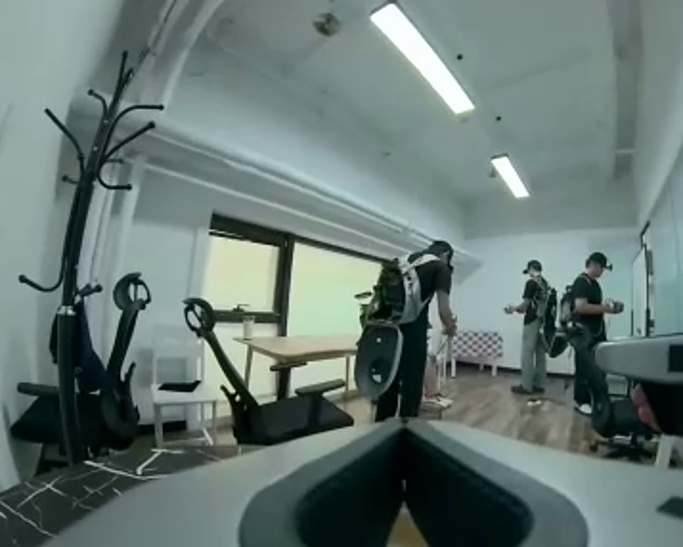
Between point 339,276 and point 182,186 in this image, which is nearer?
point 182,186

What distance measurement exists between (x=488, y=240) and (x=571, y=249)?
1420 mm

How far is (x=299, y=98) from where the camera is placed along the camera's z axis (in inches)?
106.26

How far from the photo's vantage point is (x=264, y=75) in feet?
7.913

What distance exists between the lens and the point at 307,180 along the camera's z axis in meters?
2.314

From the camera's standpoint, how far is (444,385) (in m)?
3.679

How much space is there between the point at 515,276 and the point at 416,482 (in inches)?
195.19

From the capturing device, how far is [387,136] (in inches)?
138.55

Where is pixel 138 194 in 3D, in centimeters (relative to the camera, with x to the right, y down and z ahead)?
(-148.0, -56.0, 189.8)

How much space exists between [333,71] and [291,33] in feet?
1.864

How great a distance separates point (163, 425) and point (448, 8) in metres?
3.914

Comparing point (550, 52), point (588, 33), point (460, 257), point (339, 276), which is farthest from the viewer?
point (460, 257)

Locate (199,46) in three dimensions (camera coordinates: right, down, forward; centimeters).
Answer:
(-124.9, -185.5, 197.4)

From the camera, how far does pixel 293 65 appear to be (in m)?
2.504

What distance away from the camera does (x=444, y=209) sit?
466.9 cm

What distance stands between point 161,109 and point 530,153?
4234 mm

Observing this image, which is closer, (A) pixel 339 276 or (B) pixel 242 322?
(B) pixel 242 322

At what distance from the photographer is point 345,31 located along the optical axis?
6.743ft

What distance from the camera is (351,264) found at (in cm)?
377.5

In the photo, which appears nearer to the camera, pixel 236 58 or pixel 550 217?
pixel 236 58

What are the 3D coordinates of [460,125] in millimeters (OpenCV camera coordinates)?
(1374, -1808, 3032)

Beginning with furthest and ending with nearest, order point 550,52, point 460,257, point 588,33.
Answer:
1. point 460,257
2. point 550,52
3. point 588,33

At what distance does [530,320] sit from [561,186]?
250.3 centimetres
